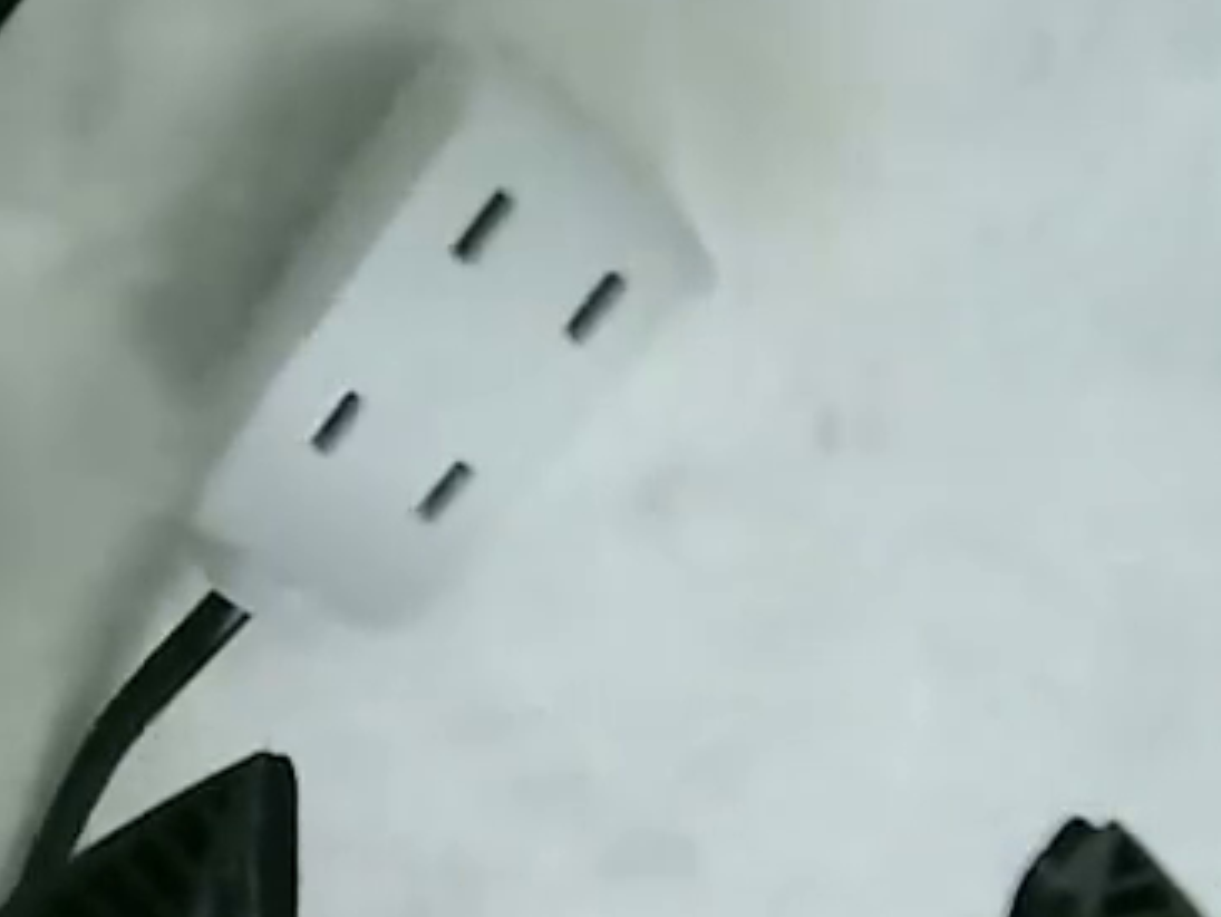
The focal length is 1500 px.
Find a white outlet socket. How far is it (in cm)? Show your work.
Pixel: (459, 356)
Opposite edges: (212, 583), (610, 127)
Size in the image = √((610 − 212)² + (583 − 127)²) = 605 px
Physical size ≈ 6.2 cm
Distance from the camera = focal length × physical size ÷ size in the image = 1500 × 6.2 ÷ 605 = 15.4 cm
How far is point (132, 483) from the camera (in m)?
0.157
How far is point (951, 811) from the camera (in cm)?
17.5
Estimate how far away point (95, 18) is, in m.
0.136
